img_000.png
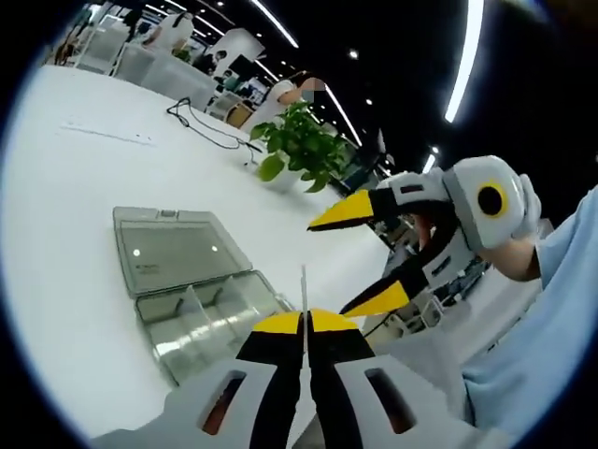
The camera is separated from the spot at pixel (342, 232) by 90.0 centimetres.
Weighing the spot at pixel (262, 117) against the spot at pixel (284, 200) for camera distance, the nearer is the spot at pixel (284, 200).
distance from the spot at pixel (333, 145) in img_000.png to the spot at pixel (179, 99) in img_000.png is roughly 86.5 centimetres
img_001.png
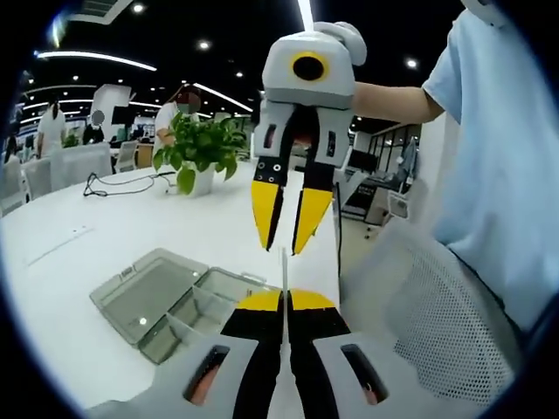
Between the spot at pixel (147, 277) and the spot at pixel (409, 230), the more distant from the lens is the spot at pixel (409, 230).
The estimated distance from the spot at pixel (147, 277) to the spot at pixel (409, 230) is 39.8 centimetres.
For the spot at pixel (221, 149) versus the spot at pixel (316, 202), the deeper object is the spot at pixel (221, 149).
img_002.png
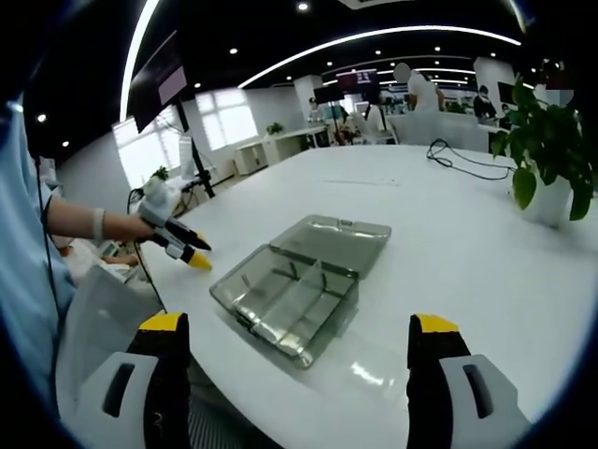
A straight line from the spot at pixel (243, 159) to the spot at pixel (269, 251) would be 451.1 centimetres long.
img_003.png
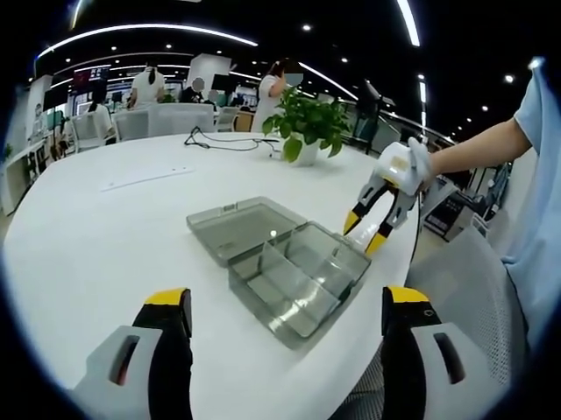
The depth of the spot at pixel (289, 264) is 19.8 centimetres.
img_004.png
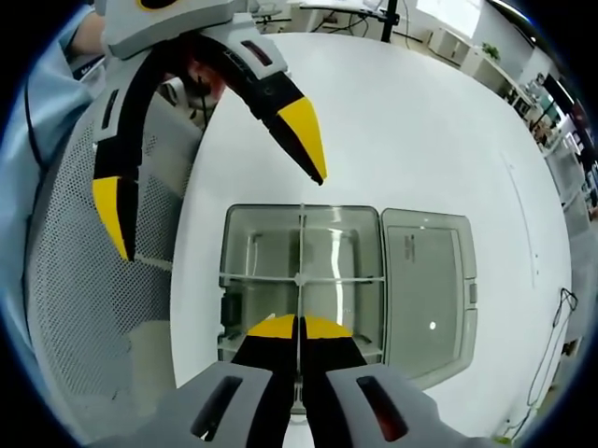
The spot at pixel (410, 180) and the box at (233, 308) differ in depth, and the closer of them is the box at (233, 308).
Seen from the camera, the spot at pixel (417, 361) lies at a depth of 12.1 centimetres.
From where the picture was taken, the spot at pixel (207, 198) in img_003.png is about 36.9 centimetres away.
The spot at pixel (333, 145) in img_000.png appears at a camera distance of 61.0 centimetres.
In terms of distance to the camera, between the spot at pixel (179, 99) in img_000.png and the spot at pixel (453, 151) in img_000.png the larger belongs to the spot at pixel (453, 151) in img_000.png.
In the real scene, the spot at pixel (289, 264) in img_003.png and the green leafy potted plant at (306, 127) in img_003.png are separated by 55.3 centimetres, point to point.
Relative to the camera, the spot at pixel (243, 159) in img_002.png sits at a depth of 429.8 centimetres.
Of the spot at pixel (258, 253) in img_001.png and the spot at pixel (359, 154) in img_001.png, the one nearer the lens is the spot at pixel (258, 253) in img_001.png.
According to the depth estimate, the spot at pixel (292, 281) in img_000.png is 34.8 centimetres from the camera.
